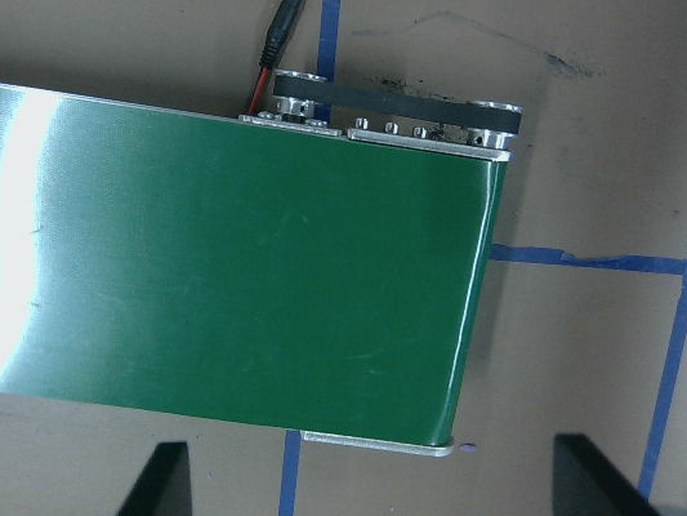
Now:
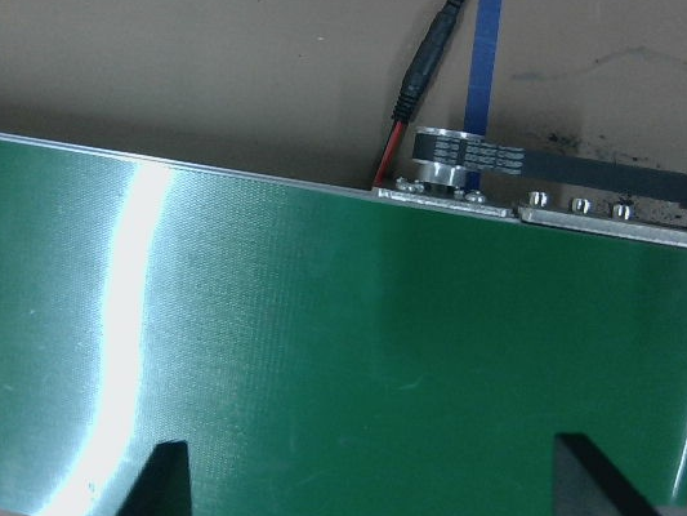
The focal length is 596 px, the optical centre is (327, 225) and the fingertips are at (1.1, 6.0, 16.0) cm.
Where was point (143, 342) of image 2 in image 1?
[41, 238]
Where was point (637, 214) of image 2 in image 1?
[438, 136]
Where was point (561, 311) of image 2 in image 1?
[377, 205]
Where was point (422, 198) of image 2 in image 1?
[275, 122]
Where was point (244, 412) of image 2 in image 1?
[131, 291]
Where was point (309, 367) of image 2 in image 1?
[186, 253]
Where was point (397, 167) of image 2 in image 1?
[264, 103]
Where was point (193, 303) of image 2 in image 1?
[84, 205]
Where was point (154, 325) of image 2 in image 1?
[49, 224]
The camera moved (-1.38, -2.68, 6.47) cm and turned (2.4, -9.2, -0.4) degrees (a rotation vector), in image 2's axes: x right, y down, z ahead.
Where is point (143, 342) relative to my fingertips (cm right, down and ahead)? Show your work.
Same point in image 1: (41, 238)
Lens distortion: small
With the camera's turn undone = (41, 238) rotated by (-2.4, 9.2, 0.4) degrees = (151, 260)
Parallax in y = 260 - 342 = -82 px
Pixels from centre = 260 - 225 = 35 px
Depth = (focal length * move down - pixels from centre * move ahead) / parallax = (596 * (-2.68) - 35 * 6.47) / (-82) = (-1597.28 - 226.45) / (-82) = -1823.73 / (-82) = 22.2 cm
Right of the camera = (x - centre x) * depth / focal length = (143 - 327) * 22.2 / 596 = -6.9 cm
Down from the camera = (y - centre y) * depth / focal length = (342 - 225) * 22.2 / 596 = 4.4 cm
Offset = (right, down, depth) - fingertips = (-6.9, 4.4, 22.2) - (1.1, 6.0, 16.0) = (-8.0, -1.6, 6.2) cm
Between the fingers? no
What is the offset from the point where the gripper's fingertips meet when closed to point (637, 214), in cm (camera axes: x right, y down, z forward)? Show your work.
Same point in image 1: (438, 136)
Lens distortion: small
With the camera's turn undone = (438, 136) rotated by (-2.4, 9.2, 0.4) degrees = (541, 159)
Parallax in x = 541 - 637 = -96 px
Pixels from centre = 541 - 327 = 214 px
Depth = (focal length * move right - pixels from centre * move ahead) / parallax = (596 * (-1.38) - 214 * 6.47) / (-96) = (-822.48 - 1384.58) / (-96) = -2207.06 / (-96) = 23.0 cm
Right of the camera = (x - centre x) * depth / focal length = (637 - 327) * 23.0 / 596 = 12.0 cm
Down from the camera = (y - centre y) * depth / focal length = (214 - 225) * 23.0 / 596 = -0.4 cm
Offset = (right, down, depth) - fingertips = (12.0, -0.4, 23.0) - (1.1, 6.0, 16.0) = (10.9, -6.4, 7.0) cm
Between the fingers? no
